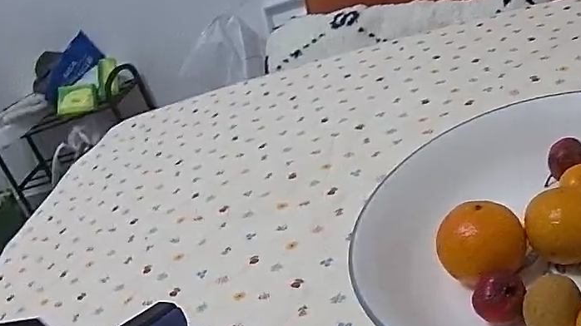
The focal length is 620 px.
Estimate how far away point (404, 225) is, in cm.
32.2
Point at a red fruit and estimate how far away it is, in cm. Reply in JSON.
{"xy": [499, 298], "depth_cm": 25.8}
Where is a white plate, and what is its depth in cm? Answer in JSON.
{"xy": [415, 195], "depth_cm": 33.7}
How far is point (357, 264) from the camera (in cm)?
28.2
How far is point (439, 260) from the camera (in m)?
0.315
